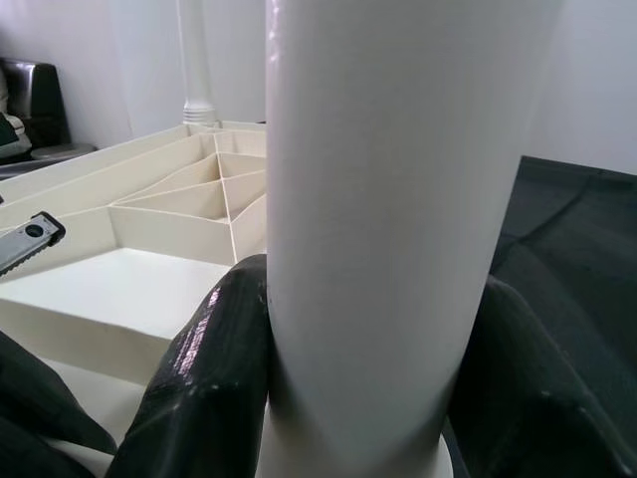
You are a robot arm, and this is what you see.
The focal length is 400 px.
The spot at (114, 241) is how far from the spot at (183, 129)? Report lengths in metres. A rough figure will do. Roughly 0.24 metres.
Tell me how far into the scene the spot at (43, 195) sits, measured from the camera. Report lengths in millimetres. Looks like 311 millimetres.
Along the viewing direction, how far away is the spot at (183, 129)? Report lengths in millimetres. Approximately 526 millimetres.
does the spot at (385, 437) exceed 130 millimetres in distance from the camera No.
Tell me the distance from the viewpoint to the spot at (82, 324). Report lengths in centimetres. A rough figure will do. 20 centimetres, roughly.
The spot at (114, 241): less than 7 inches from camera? No.
